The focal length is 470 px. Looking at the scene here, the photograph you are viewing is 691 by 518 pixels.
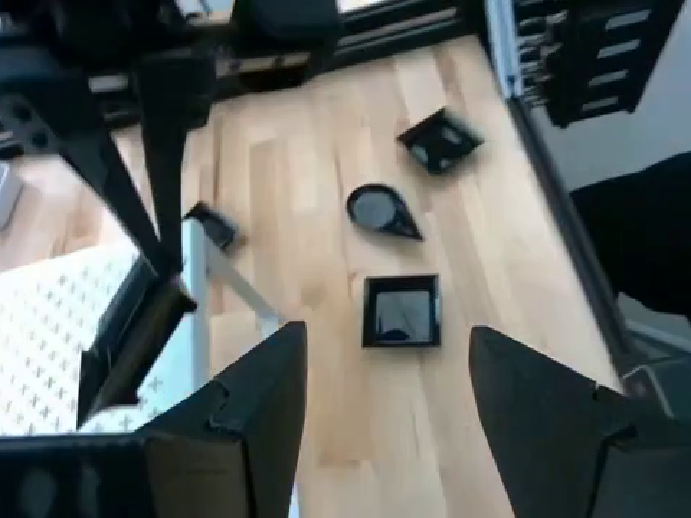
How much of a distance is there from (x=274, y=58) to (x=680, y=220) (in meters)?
0.499

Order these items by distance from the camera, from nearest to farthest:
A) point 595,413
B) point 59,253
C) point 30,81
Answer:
point 595,413, point 30,81, point 59,253

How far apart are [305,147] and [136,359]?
1.220ft

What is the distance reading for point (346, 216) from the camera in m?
0.452

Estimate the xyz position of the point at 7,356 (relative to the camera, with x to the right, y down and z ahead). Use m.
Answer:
(-0.198, 0.057, 0.272)

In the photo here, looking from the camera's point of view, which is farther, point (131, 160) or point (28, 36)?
point (131, 160)

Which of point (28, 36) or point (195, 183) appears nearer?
point (28, 36)

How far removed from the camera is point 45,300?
28.4cm

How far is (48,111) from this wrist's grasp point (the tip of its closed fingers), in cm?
13.6

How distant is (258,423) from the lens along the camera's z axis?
66mm

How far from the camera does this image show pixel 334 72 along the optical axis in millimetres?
550

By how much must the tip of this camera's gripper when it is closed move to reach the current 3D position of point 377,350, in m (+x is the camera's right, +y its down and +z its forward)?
(0.015, 0.055, 0.274)

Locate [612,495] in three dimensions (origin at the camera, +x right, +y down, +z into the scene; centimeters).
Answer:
(3.4, 3.0, 5.7)

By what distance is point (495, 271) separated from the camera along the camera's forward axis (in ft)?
1.290

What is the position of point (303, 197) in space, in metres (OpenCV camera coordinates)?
(-0.043, -0.062, 0.474)

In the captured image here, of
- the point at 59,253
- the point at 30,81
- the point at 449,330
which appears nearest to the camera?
the point at 30,81

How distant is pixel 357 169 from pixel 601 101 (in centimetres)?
38.8

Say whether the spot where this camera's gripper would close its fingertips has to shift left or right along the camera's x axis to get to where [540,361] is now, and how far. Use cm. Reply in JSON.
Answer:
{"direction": "right", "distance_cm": 2.4}

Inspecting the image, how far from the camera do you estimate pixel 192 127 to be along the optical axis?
0.188 m

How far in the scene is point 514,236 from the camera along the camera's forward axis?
1.327 feet

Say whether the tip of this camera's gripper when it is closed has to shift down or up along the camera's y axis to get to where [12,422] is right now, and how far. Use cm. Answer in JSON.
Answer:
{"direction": "down", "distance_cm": 6.8}

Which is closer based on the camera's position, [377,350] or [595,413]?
[595,413]

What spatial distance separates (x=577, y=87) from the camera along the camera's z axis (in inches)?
23.68

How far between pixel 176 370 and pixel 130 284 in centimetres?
7.5

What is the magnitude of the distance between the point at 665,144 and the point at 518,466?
1586 millimetres

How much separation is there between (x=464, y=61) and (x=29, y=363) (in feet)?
1.596

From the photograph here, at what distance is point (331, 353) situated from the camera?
0.391 meters
